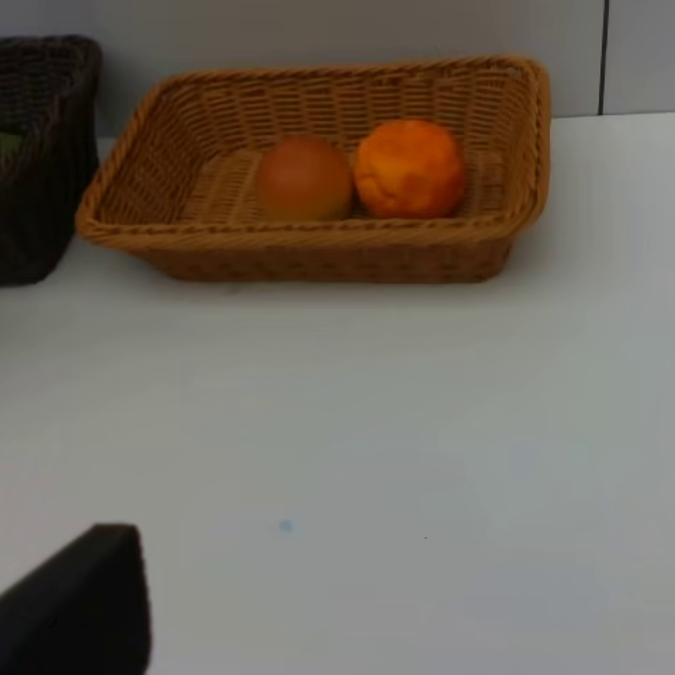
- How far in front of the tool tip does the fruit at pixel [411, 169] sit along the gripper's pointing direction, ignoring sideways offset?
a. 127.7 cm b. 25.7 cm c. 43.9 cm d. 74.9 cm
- c
